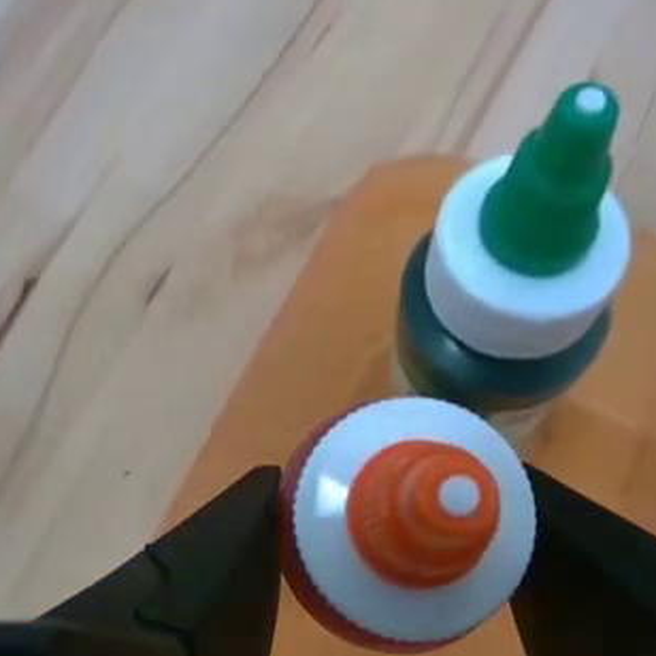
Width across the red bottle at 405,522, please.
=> I'd put it at 1.2 inches.
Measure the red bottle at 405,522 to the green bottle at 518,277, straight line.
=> 1.4 inches
